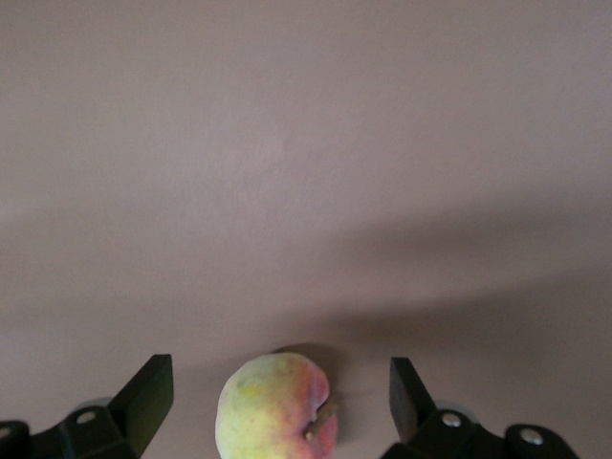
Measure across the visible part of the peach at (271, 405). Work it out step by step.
True span ≈ 7.5 cm
Opposite edges: (218, 405), (337, 405)
Span in pixels = 337 - 218 = 119 px
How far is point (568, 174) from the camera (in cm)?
22.5
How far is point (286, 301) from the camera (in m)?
0.263
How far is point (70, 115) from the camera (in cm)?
27.7
